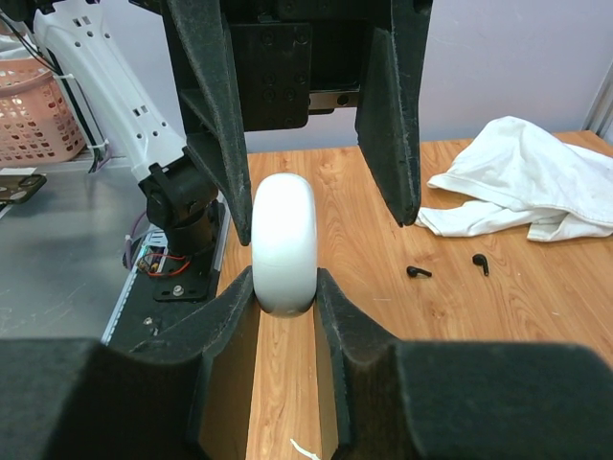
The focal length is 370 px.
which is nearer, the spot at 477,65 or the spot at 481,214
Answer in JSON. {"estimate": "spot at 481,214"}
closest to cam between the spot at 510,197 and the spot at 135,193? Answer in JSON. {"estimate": "spot at 510,197"}
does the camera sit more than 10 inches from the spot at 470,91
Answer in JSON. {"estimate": true}
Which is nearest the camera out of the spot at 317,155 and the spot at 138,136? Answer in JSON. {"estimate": "spot at 138,136"}
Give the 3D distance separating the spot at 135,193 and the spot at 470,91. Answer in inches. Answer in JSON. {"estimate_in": 26.1}
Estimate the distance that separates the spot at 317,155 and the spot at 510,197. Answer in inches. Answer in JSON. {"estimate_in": 13.9}
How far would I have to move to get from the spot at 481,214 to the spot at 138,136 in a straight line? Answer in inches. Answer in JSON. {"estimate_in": 18.8}
